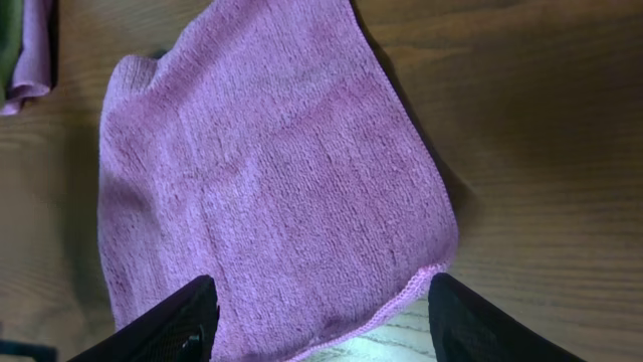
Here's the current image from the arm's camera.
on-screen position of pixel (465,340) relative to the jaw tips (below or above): Below
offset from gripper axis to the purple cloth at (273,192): Left: 3cm, then down: 3cm
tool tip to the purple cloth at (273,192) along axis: 13cm
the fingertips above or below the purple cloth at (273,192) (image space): Below
